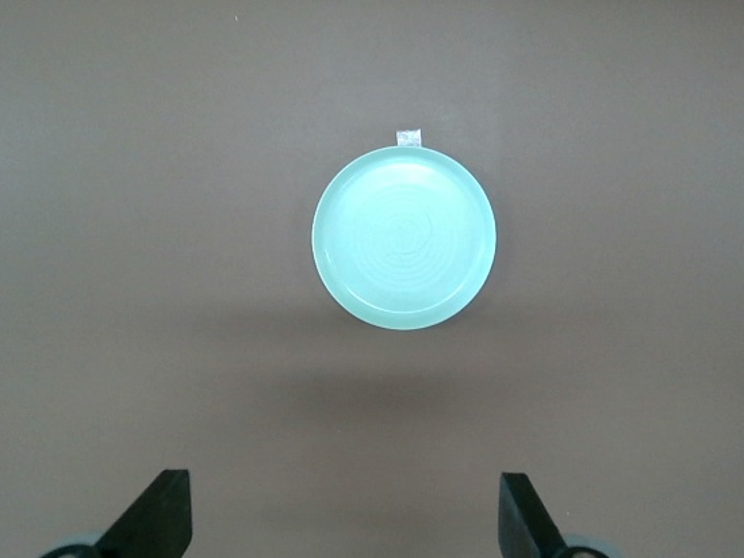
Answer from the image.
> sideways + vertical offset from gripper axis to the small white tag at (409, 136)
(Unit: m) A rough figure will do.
The in-plane displacement from the gripper axis to the small white tag at (409, 136) amounts to 0.04 meters right and 0.18 meters up.
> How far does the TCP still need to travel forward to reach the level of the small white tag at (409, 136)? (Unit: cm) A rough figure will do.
Still 38 centimeters.
